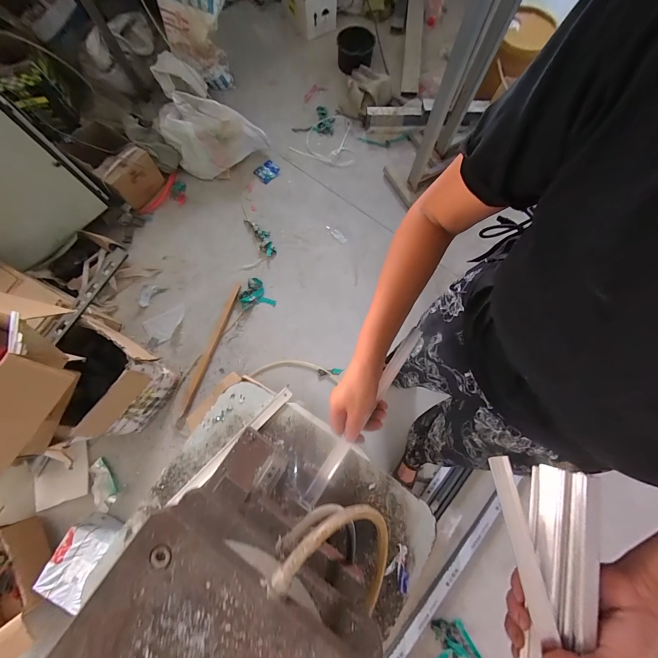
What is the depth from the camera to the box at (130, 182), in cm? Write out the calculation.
Opposite edges: (110, 157), (154, 198)
True span parallel to the image plane ≈ 30.4 cm
Span in pixels = sqrt((154 - 110)^2 + (198 - 157)^2) = 60 px
Focal length ≈ 300 px
Distance = focal length * true span / span in pixels = 300 * 30.4 / 60 = 152.0 cm
